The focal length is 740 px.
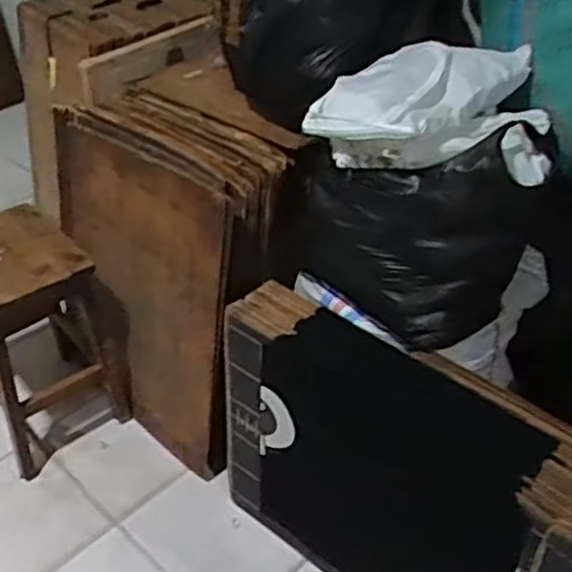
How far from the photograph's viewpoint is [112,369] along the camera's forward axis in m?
1.996

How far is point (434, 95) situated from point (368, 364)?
49.6cm

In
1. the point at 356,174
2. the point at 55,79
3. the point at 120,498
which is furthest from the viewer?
the point at 55,79

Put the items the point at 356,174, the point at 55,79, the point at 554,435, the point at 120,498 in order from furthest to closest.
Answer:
the point at 55,79
the point at 120,498
the point at 356,174
the point at 554,435

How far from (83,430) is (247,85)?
1025mm

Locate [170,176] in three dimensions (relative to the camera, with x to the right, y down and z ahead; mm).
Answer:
(-252, -239, 1618)

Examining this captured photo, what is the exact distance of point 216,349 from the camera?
170.4cm

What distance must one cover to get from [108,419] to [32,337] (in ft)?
2.031

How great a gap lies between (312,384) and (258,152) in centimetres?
51.9

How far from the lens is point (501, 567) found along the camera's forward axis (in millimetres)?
1359

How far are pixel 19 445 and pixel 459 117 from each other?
54.20 inches

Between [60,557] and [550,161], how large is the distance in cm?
142.6

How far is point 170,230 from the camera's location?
65.60 inches

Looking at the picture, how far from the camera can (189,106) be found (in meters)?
1.812

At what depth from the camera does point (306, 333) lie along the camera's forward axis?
4.667 ft

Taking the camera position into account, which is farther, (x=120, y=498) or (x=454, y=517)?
(x=120, y=498)

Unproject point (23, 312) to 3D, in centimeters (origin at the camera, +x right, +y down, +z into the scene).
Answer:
(-66.3, 6.6, 184.9)

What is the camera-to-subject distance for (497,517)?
1.342 meters

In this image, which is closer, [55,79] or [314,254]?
[314,254]

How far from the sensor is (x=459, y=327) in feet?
4.554

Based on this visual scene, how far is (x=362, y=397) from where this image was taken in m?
1.425

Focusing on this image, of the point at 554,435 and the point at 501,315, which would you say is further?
the point at 501,315

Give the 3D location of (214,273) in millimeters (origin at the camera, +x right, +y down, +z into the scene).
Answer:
(-155, -27, 1592)
